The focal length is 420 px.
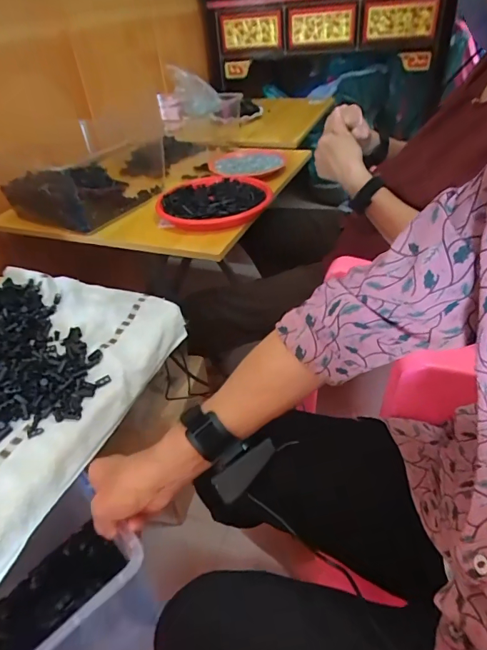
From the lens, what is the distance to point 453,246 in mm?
288

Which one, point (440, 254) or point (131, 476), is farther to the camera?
point (131, 476)

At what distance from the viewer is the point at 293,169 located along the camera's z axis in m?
1.06

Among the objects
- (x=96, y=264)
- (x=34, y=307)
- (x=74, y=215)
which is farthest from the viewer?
(x=96, y=264)

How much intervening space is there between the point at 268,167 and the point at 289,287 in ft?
1.09

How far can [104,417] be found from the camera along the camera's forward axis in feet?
1.58

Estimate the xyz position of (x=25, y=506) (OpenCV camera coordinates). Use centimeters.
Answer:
(-21.1, 17.6, 40.3)

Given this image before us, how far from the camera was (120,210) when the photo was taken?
884 millimetres

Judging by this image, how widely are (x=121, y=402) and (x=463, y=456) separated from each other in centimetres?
37.7

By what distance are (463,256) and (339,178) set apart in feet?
1.56

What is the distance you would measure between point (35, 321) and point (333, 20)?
1695mm

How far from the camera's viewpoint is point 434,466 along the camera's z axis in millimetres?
452

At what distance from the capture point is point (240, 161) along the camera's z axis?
1.06 m

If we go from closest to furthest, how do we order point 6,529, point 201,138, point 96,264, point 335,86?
point 6,529 < point 96,264 < point 201,138 < point 335,86

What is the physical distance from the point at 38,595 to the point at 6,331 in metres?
0.34

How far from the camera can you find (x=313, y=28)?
171.6 centimetres

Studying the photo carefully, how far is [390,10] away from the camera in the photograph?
1578mm

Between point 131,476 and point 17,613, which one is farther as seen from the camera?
point 17,613

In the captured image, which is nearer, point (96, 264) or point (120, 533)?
point (120, 533)

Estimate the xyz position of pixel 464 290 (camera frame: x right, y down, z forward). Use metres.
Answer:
(0.160, -0.025, 0.301)

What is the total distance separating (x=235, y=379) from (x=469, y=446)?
246 millimetres

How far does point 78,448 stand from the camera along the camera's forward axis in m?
0.46

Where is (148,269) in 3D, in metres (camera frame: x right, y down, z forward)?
(-0.265, -0.154, 1.156)
